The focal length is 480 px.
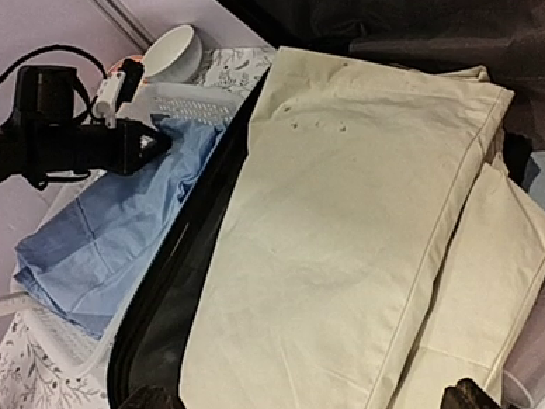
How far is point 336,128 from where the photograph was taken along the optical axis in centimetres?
37.1

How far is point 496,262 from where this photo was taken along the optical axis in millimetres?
260

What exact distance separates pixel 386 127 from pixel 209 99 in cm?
24.5

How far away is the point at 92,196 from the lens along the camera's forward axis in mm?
599

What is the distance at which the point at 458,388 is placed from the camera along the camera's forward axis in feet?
0.29

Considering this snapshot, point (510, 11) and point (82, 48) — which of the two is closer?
point (510, 11)

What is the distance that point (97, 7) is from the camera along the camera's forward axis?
803 mm

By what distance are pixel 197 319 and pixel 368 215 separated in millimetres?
175

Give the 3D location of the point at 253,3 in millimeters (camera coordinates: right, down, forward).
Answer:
(-22, -218, 490)

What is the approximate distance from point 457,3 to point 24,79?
1.472ft

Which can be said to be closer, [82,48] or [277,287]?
[277,287]

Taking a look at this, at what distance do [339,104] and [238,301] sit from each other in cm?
18.3

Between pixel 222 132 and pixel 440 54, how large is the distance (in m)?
0.23

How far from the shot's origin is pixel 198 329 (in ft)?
1.25

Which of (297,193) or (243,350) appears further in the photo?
(297,193)

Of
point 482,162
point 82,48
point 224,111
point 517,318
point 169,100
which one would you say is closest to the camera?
point 517,318

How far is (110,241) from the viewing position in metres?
0.56

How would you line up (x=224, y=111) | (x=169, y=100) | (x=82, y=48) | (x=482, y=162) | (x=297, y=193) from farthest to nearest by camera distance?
(x=82, y=48) > (x=169, y=100) > (x=224, y=111) > (x=297, y=193) > (x=482, y=162)

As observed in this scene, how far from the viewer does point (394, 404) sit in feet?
0.83

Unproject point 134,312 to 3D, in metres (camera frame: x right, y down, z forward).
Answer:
(-0.122, 0.096, 0.405)

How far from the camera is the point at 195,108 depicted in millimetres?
537

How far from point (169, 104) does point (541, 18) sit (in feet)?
1.44

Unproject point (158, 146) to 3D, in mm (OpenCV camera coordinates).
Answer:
(-142, -70, 579)
